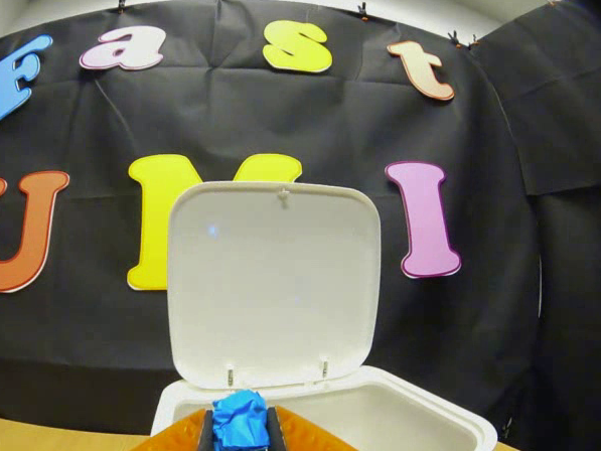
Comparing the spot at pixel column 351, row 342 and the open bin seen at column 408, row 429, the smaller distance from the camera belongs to the open bin seen at column 408, row 429.
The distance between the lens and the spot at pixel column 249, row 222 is 24.6 cm.
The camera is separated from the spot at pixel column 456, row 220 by 71.5 cm.
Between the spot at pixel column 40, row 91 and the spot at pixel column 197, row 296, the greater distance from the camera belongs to the spot at pixel column 40, row 91.
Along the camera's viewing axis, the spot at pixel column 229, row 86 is 66.8 cm out.
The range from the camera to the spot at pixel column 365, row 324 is 26.8 cm.
